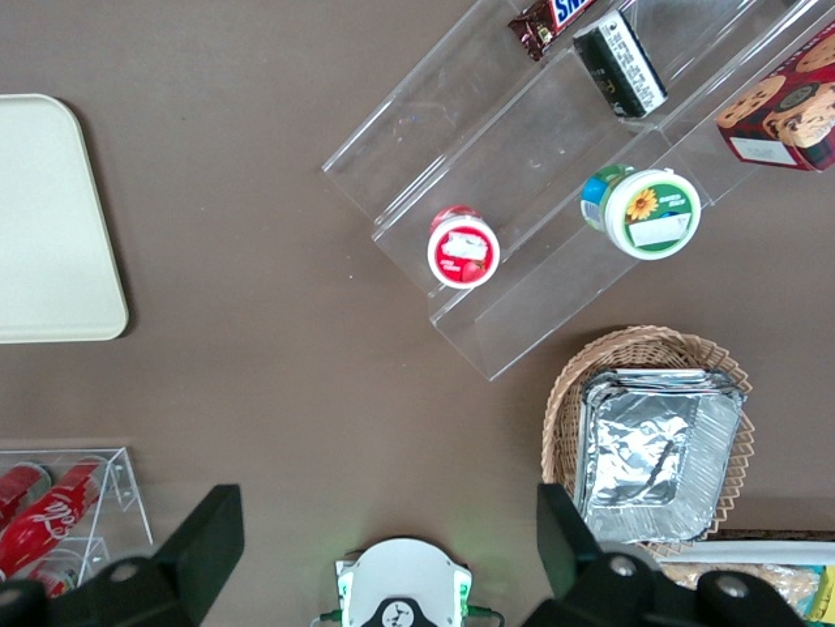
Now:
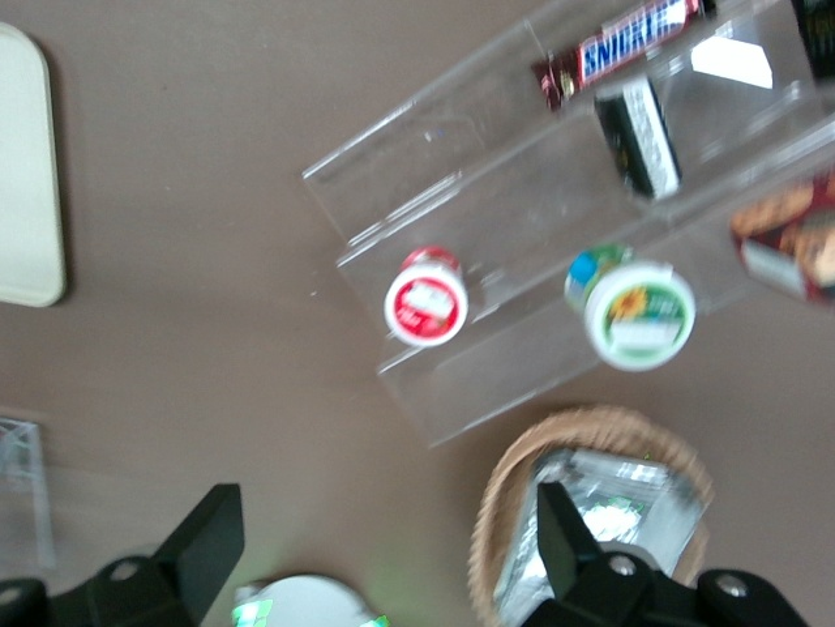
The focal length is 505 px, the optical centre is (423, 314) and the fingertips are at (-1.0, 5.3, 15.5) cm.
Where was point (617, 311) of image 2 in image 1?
[633, 212]
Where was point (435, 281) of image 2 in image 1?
[467, 229]
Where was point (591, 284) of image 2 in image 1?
[605, 197]
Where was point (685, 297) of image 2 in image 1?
[689, 187]
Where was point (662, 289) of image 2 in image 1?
[667, 184]
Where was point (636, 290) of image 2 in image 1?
[645, 191]
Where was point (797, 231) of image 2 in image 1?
[776, 110]
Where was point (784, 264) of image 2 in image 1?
[771, 141]
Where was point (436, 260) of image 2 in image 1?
[462, 213]
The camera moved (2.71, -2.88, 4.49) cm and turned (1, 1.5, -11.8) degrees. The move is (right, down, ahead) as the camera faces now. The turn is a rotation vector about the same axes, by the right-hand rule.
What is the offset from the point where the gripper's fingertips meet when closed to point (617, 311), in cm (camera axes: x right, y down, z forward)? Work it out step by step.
Match in image 1: (633, 212)
Lens distortion: small
With the camera's turn undone = (633, 212) rotated by (-1, -1.5, 11.8) degrees = (632, 265)
Parallax in y = 265 − 311 = -46 px
Pixels from centre = 265 − 314 = -49 px
Depth = (focal length × move down − pixels from centre × move ahead) ÷ parallax = (505 × (-2.88) − (-49) × 4.49) ÷ (-46) = (-1454.4 − (-220.01)) ÷ (-46) = -1234.39 ÷ (-46) = 26.8 cm
Right of the camera = (x − centre x) × depth ÷ focal length = (617 − 423) × 26.8 ÷ 505 = 10.3 cm
Down from the camera = (y − centre y) × depth ÷ focal length = (311 − 314) × 26.8 ÷ 505 = -0.2 cm
From the fingertips = (right, down, depth) − fingertips = (10.3, -0.2, 26.8) − (-1.0, 5.3, 15.5) = (11.3, -5.5, 11.3) cm
Would closing now pinch that exact spot? no
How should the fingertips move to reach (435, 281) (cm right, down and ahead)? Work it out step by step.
Match in image 1: (467, 229)
Lens distortion: small
With the camera's turn undone = (467, 229) rotated by (-1, -1.5, 11.8) degrees = (469, 248)
Parallax in x = 469 − 435 = 34 px
Pixels from centre = 469 − 423 = 46 px
Depth = (focal length × move right − pixels from centre × move ahead) ÷ parallax = (505 × 2.71 − 46 × 4.49) ÷ 34 = (1368.55 − 206.54) ÷ 34 = 1162.01 ÷ 34 = 34.2 cm
Right of the camera = (x − centre x) × depth ÷ focal length = (435 − 423) × 34.2 ÷ 505 = 0.8 cm
Down from the camera = (y − centre y) × depth ÷ focal length = (281 − 314) × 34.2 ÷ 505 = -2.2 cm
From the fingertips = (right, down, depth) − fingertips = (0.8, -2.2, 34.2) − (-1.0, 5.3, 15.5) = (1.8, -7.5, 18.7) cm
Would closing now pinch that exact spot? no
